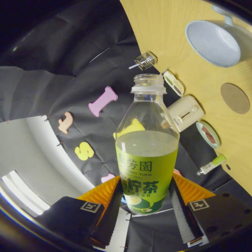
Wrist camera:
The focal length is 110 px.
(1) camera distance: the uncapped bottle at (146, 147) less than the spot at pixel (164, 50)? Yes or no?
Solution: Yes.
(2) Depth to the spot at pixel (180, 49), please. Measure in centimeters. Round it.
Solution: 28 centimeters.
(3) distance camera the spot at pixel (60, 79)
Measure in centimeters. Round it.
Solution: 90 centimeters.
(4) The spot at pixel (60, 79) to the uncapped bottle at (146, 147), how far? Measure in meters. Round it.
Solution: 1.22 meters.
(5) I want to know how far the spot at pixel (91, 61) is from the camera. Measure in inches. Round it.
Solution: 35 inches.
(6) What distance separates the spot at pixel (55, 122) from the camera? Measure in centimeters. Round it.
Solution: 118 centimeters.
